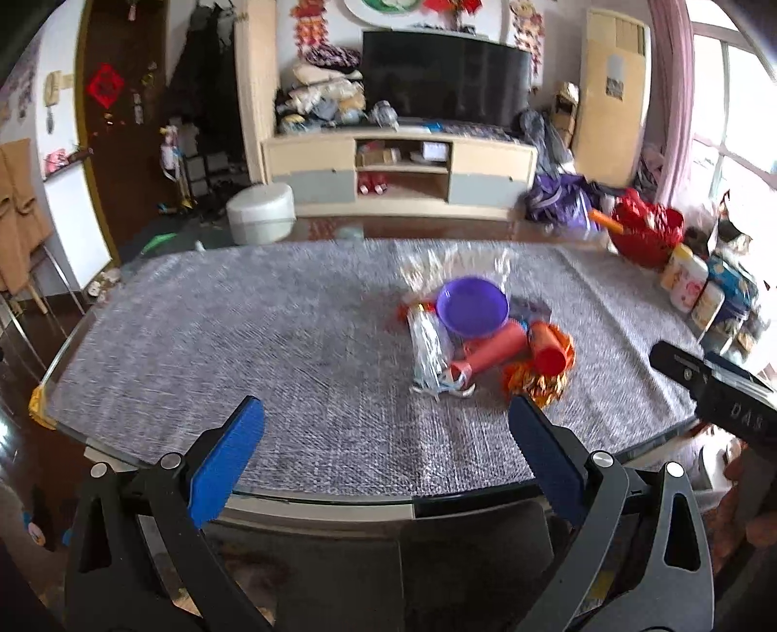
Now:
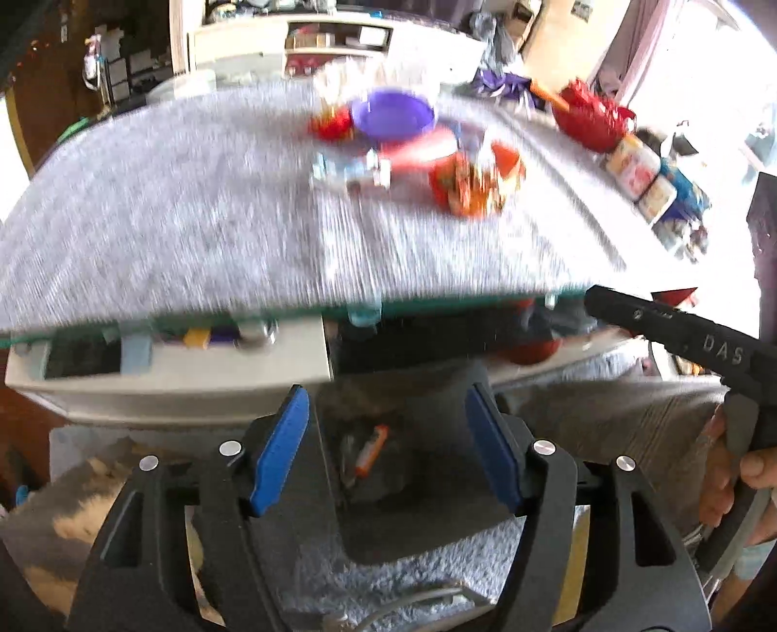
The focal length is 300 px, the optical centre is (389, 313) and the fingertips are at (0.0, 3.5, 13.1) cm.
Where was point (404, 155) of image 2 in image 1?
[482, 357]
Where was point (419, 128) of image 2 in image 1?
[495, 326]
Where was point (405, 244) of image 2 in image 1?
[481, 442]
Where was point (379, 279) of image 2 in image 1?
[461, 474]
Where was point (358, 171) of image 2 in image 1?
[447, 384]
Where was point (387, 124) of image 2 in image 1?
[467, 320]
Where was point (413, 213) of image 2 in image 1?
[489, 414]
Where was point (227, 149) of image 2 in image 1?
[327, 329]
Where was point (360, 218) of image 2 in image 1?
[448, 424]
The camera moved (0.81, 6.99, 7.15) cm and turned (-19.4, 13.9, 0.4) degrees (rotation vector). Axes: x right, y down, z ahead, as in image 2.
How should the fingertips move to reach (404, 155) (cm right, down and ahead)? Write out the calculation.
Match in image 1: (482, 357)
Lens distortion: too large to triangulate
Estimated depth ≈ 21.7 cm
Right of the camera ≈ 1.2 cm
Down from the camera ≈ -12.6 cm
Offset = (right, down, depth) − fingertips = (1.2, -12.6, 21.7) − (0.0, 3.5, 13.1) = (1.2, -16.1, 8.6) cm
Between the fingers? no
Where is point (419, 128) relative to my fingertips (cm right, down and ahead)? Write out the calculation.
Match in image 1: (495, 326)
Lens distortion: too large to triangulate
Estimated depth ≈ 22.9 cm
Right of the camera ≈ 2.6 cm
Down from the camera ≈ -16.4 cm
Offset = (right, down, depth) − fingertips = (2.6, -16.4, 22.9) − (0.0, 3.5, 13.1) = (2.6, -19.9, 9.8) cm
Between the fingers? no
